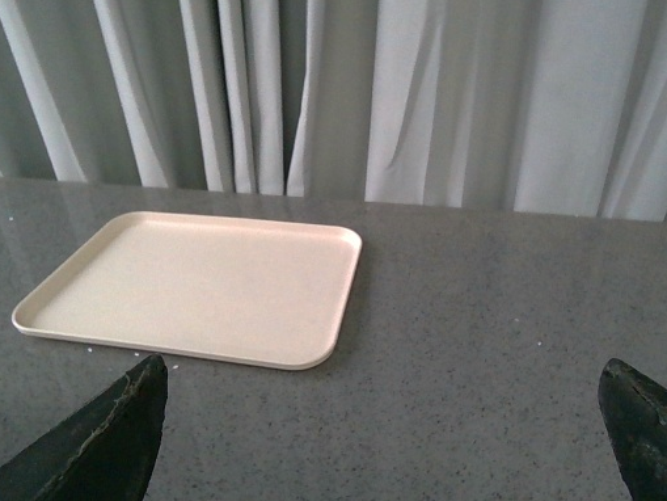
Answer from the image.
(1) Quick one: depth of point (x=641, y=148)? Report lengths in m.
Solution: 0.570
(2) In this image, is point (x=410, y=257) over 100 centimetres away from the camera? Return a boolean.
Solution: false
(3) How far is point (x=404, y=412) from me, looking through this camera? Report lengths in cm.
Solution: 39.4
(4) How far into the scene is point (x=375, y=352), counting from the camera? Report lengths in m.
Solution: 0.450
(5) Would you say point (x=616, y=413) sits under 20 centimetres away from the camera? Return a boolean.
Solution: true
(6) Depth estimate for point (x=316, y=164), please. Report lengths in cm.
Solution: 69.4
